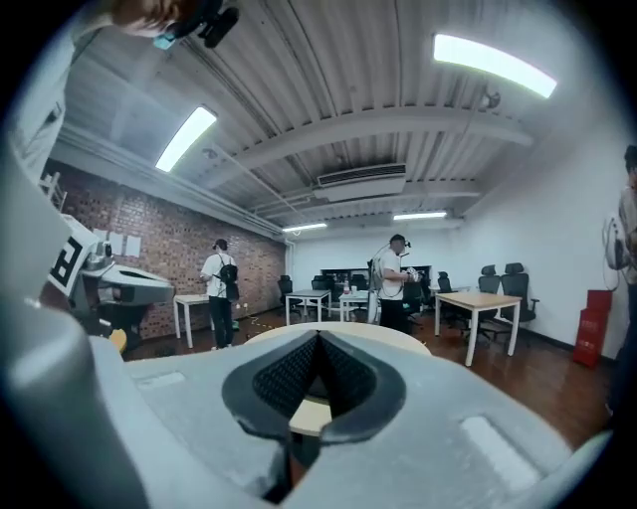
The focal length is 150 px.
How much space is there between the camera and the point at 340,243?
4955 mm

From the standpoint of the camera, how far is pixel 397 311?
5.439 ft

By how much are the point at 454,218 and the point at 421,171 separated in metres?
2.24

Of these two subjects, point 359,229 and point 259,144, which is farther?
point 359,229

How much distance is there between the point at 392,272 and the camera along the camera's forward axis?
1619 millimetres

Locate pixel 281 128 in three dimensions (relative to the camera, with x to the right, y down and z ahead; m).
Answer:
(-0.500, -1.683, 1.587)

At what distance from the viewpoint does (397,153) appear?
1975 mm

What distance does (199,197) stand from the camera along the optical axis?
2212mm

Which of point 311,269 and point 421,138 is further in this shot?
point 311,269

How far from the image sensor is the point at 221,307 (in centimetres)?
194.1

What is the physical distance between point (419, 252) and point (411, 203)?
151.8 cm

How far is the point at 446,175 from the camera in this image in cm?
226.9

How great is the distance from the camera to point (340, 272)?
5.04 metres

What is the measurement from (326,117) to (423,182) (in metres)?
2.37

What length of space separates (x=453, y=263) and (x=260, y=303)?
5.88m

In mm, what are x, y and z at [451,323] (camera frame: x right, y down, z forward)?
(2909, 1483, 2498)

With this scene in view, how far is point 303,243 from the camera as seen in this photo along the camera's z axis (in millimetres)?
5395

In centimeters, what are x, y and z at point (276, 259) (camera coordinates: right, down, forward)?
(-147.7, 12.2, 502.5)

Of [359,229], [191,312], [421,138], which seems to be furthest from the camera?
[359,229]

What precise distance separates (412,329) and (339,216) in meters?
3.69

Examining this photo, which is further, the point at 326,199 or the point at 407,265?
the point at 407,265

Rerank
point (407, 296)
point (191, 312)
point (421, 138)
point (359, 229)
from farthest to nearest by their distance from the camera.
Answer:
1. point (359, 229)
2. point (407, 296)
3. point (191, 312)
4. point (421, 138)

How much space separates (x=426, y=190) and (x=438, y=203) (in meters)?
1.40
